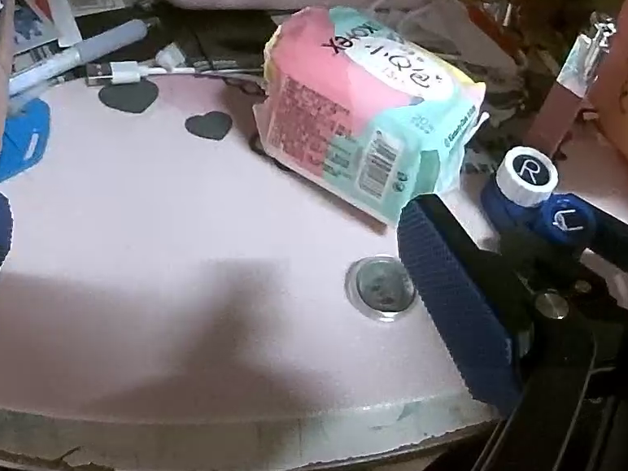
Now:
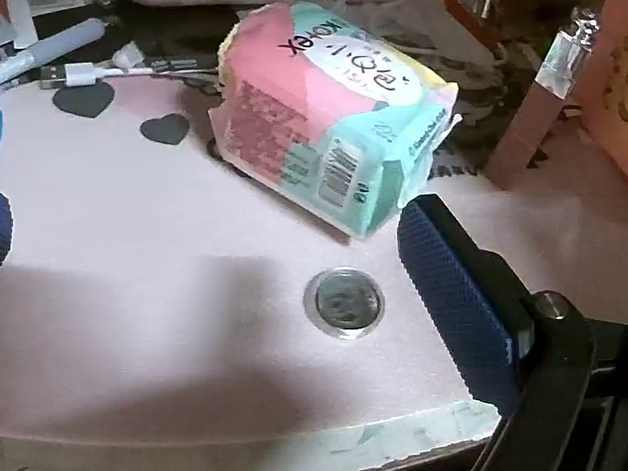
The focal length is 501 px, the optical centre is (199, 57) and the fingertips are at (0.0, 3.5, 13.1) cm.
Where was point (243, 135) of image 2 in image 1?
[287, 129]
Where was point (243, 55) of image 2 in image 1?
[288, 53]
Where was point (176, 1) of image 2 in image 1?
[213, 5]
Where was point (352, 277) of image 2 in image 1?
[389, 263]
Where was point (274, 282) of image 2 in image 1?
[309, 272]
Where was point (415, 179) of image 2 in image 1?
[449, 169]
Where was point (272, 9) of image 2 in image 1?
[311, 12]
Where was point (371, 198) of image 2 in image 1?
[408, 187]
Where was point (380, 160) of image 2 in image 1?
[418, 150]
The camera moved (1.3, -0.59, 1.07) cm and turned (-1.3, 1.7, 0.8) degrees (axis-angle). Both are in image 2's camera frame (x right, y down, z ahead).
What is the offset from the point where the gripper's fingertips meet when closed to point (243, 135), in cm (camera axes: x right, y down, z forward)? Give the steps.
In image 1: (287, 129)
Lens distortion: small
Corrected for the turn = (287, 129) rotated by (1.3, -1.7, -0.8) degrees = (272, 116)
Disparity in x = 272 − 243 = 29 px
Pixels from centre = 272 − 199 = 73 px
Depth = (focal length × move right − pixels from centre × move ahead) ÷ disparity = (501 × 1.3 − 73 × 1.07) ÷ 29 = (651.3 − 78.11) ÷ 29 = 573.19 ÷ 29 = 19.8 cm
Right of the camera = (x − centre x) × depth ÷ focal length = (243 − 199) × 19.8 ÷ 501 = 1.7 cm
Down from the camera = (y − centre y) × depth ÷ focal length = (135 − 57) × 19.8 ÷ 501 = 3.1 cm
From the fingertips = (right, down, depth) − fingertips = (1.7, 3.1, 19.8) − (0.0, 3.5, 13.1) = (1.7, -0.4, 6.7) cm
Would the fingertips close on that exact spot? no
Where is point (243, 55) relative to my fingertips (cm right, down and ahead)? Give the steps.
In image 1: (288, 53)
Lens distortion: small
Corrected for the turn = (288, 53) rotated by (1.3, -1.7, -0.8) degrees = (273, 41)
Disparity in x = 273 − 243 = 30 px
Pixels from centre = 273 − 199 = 74 px
Depth = (focal length × move right − pixels from centre × move ahead) ÷ disparity = (501 × 1.3 − 74 × 1.07) ÷ 30 = (651.3 − 79.18) ÷ 30 = 572.12 ÷ 30 = 19.1 cm
Right of the camera = (x − centre x) × depth ÷ focal length = (243 − 199) × 19.1 ÷ 501 = 1.7 cm
Down from the camera = (y − centre y) × depth ÷ focal length = (55 − 57) × 19.1 ÷ 501 = -0.1 cm
From the fingertips = (right, down, depth) − fingertips = (1.7, -0.1, 19.1) − (0.0, 3.5, 13.1) = (1.7, -3.6, 6.0) cm
Would the fingertips close on that exact spot? no
